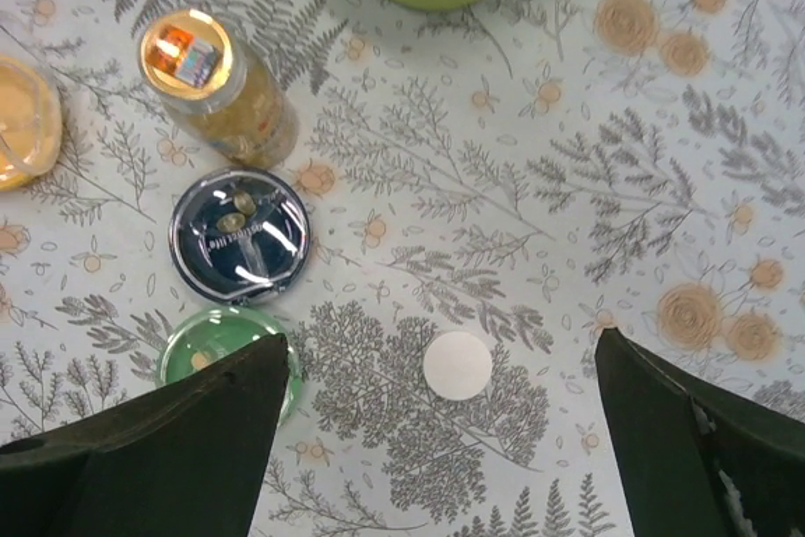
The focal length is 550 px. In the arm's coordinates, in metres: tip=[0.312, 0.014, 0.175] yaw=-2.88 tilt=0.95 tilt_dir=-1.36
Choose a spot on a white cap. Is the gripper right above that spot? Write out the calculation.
White cap: pixel (456, 365)
Spot straight below the gripper: (426, 330)
Error right in the image ~ 0.016 m
Error up in the image ~ -0.020 m
Image right, in the arm's axes = (cos(yaw), sin(yaw)) = (cos(-2.88), sin(-2.88)) = (-0.966, -0.259)
Image up, in the arm's axes = (-sin(yaw), cos(yaw)) = (0.259, -0.966)
Move = error right * image right + error up * image up = 0.016 * (-0.966, -0.259) + (-0.020) * (0.259, -0.966) = (-0.021, 0.015) m
Goal = tip + move = (0.312, 0.014) + (-0.021, 0.015) = (0.291, 0.029) m
Length of the move = sqrt((-0.021)**2 + 0.015**2) = 0.026 m
Lined up (within 0.02 m)? 0.026 >= 0.02, so no
